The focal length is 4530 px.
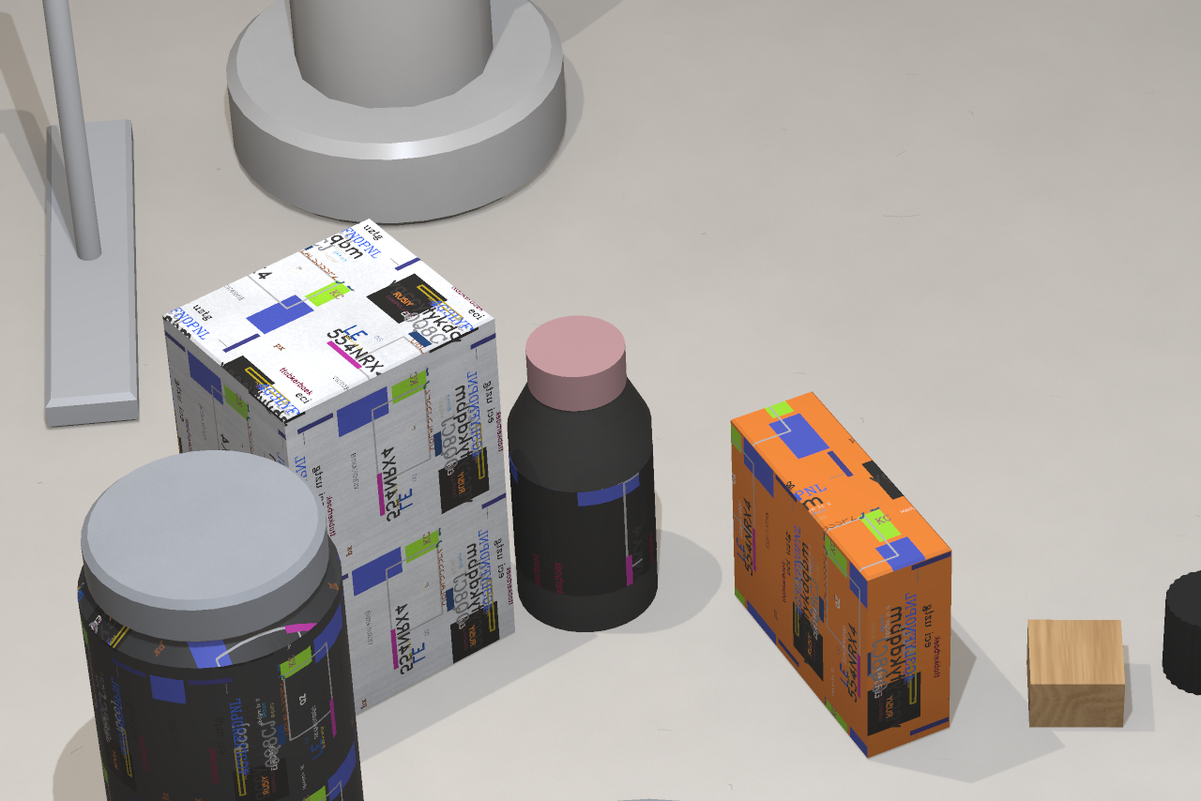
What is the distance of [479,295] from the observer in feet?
5.046

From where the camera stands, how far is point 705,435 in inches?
58.08

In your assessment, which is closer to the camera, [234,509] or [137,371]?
[234,509]

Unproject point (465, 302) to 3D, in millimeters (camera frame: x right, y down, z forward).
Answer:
(-40, -29, 1331)

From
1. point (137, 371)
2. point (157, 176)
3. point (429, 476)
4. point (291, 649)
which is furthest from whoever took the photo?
point (157, 176)

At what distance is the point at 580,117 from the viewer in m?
1.617

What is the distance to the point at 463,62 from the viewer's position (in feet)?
5.145

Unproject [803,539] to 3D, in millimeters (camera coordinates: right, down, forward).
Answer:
(60, 41, 1344)

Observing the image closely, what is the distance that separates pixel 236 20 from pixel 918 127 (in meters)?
0.260

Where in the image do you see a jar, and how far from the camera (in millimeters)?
(218,635), 1204 millimeters

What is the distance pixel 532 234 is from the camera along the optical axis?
156.4 cm

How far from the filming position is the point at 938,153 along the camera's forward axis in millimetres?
1592

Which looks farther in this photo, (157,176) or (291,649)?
(157,176)

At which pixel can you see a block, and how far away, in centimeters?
[1075, 673], 135.3 centimeters

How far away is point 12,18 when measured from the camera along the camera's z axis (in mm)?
1681

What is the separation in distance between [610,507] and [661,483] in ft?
0.282

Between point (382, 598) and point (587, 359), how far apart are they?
0.094 m

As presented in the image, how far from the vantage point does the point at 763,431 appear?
4.469ft

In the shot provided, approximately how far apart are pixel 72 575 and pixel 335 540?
136 mm
